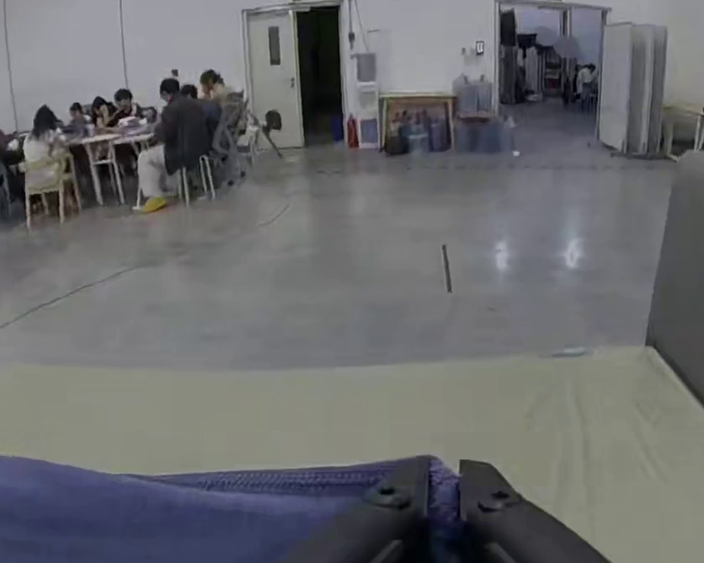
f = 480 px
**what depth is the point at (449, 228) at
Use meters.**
Approximately 3.475 meters

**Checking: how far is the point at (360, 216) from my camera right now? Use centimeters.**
Approximately 387.8 centimeters

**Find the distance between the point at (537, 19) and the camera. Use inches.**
Approximately 241.1 inches

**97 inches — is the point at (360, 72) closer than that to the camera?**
Nope

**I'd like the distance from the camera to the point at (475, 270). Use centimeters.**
Approximately 275.9 centimeters

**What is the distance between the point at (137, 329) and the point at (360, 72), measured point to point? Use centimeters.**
Approximately 498.2 centimeters

